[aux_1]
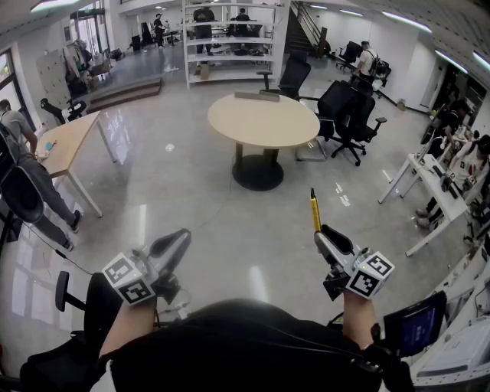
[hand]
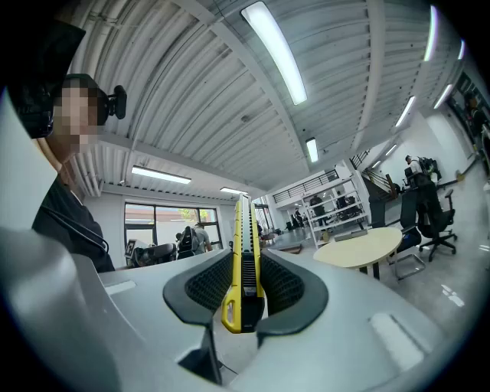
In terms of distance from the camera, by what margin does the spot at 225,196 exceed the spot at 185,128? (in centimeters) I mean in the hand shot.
357 cm

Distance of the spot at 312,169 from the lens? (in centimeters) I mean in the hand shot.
420 cm

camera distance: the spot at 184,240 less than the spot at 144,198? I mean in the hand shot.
yes

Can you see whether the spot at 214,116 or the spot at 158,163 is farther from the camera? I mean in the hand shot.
the spot at 158,163

